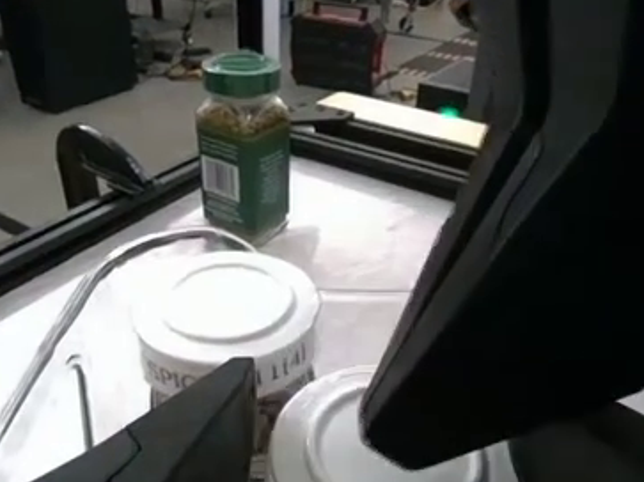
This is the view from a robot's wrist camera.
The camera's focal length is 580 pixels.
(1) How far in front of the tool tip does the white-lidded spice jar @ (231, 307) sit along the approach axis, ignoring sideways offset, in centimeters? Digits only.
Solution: 1.8
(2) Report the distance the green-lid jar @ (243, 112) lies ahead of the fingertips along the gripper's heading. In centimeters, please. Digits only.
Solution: 23.7
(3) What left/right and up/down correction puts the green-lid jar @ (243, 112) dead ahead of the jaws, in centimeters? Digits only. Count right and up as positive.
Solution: [-6.0, +3.7]
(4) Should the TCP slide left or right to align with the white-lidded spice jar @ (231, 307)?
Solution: left
